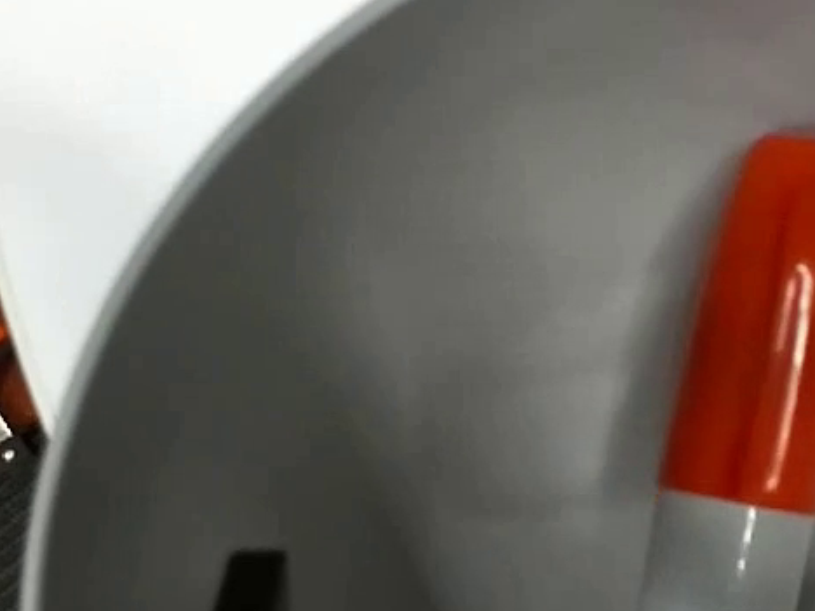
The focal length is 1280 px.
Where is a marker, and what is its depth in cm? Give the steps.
Pixel: (754, 402)
Edges: (659, 501), (812, 531)
Apparent span = sqrt((812 - 659)**2 + (531 - 501)**2) = 156 px
Actual span ~ 2.1 cm
Distance = focal length * actual span / apparent span = 1280 * 2.1 / 156 = 17.2 cm
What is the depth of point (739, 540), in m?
0.171
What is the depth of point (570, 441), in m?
0.196
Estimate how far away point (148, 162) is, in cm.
19.6
